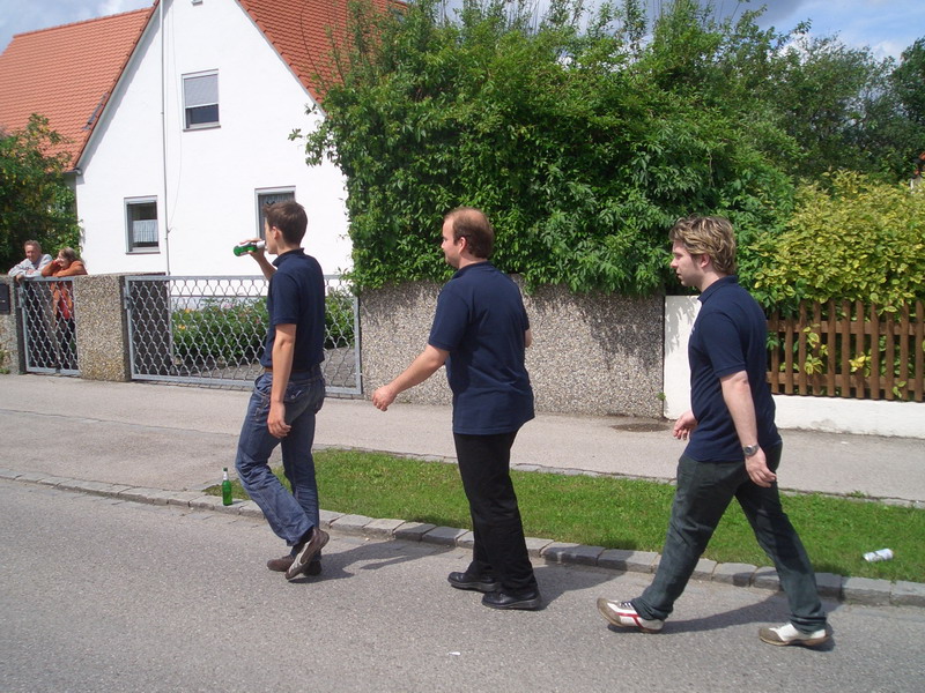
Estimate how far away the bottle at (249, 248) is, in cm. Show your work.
Endpoints: (232, 250), (265, 245)
Physical size ≈ 16.6 cm
Apparent size = √((265 - 232)² + (250 - 245)²) = 33 px
Focal length ≈ 960 px
Depth = focal length · physical size / apparent size = 960 · 16.6 / 33 = 482.9 cm
